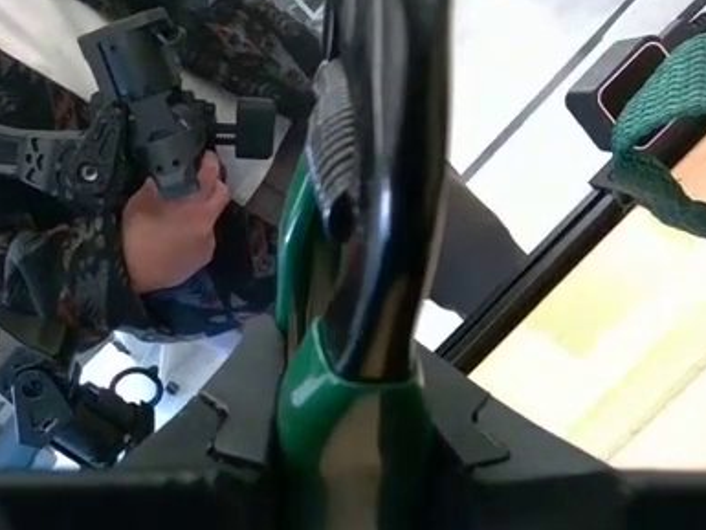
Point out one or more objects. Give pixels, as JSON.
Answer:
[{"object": "shears", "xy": [360, 195]}]

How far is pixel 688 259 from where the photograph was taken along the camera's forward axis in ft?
0.955

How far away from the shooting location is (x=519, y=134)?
2181 millimetres

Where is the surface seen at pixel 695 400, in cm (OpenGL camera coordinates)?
(12.9, -5.1, -24.7)

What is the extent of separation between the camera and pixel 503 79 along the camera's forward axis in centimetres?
252.7

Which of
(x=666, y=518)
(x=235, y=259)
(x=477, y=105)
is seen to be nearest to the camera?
(x=666, y=518)

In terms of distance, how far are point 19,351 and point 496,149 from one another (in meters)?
1.984

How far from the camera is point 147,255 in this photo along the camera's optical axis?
55.5 cm

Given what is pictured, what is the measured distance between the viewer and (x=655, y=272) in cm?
29.9

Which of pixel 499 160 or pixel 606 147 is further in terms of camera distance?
pixel 499 160

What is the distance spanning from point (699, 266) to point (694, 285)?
0.033ft

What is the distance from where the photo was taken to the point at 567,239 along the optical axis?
349mm

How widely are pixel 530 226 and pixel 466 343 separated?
1547 millimetres

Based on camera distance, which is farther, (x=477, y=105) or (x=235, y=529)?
(x=477, y=105)

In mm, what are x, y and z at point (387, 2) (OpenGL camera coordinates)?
(3, 23, -52)

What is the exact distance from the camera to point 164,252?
0.560 meters

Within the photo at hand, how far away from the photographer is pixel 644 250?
311 mm

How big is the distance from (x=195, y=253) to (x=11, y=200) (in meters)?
0.178
